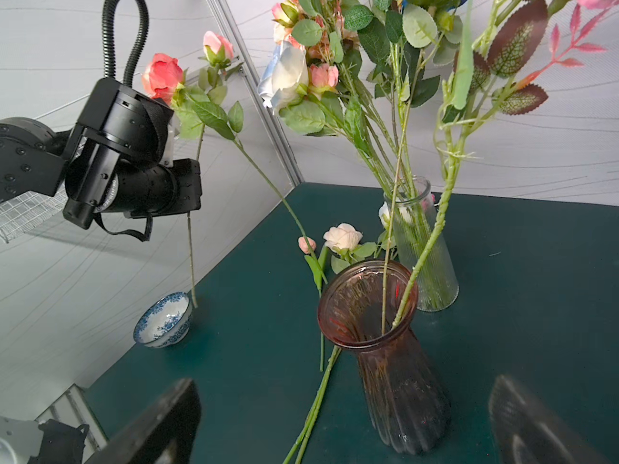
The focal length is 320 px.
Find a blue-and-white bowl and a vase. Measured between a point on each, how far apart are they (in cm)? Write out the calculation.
Blue-and-white bowl: pixel (168, 334), depth ≈ 62.8 cm
Vase: pixel (407, 397), depth ≈ 33.9 cm
Gap across the image ≈ 40.8 cm
Depth gap = 62.8 - 33.9 = 28.9 cm
Total distance = √(gap across the image² + depth gap²) = √(40.8² + 28.9²) = 50.0 cm
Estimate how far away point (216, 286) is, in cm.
77.6
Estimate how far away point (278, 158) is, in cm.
102.4
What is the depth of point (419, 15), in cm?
30.3
